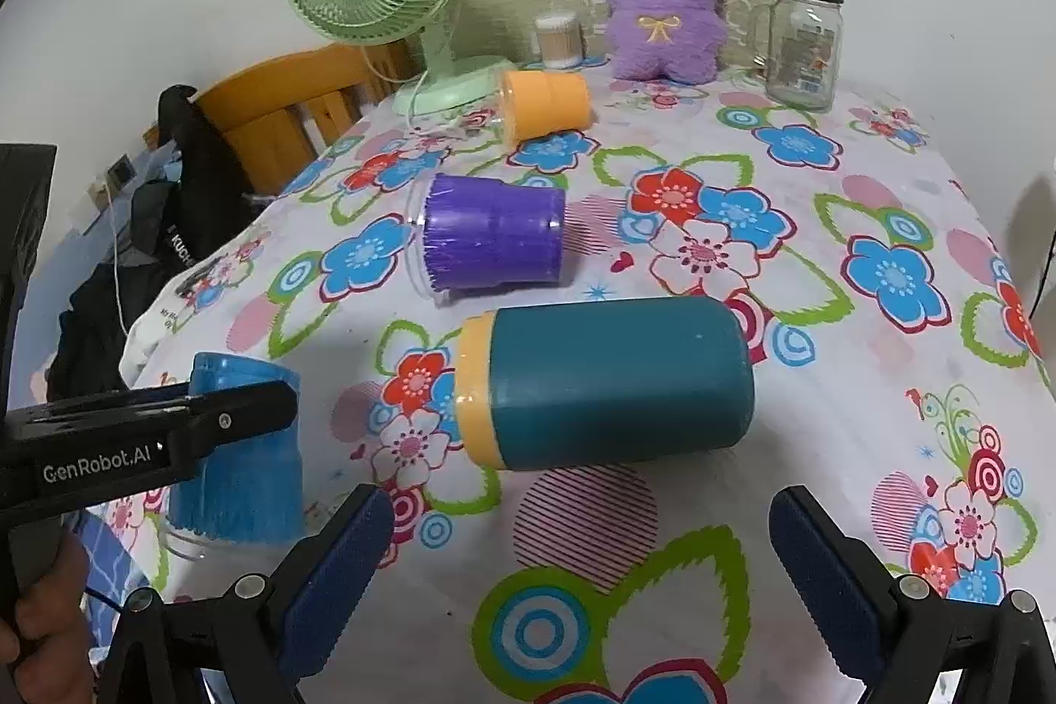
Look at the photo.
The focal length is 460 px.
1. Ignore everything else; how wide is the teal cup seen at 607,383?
That'd be about 0.062 meters.
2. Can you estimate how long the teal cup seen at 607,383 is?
Somewhere around 0.108 meters.
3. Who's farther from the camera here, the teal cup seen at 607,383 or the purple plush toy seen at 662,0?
Looks like the purple plush toy.
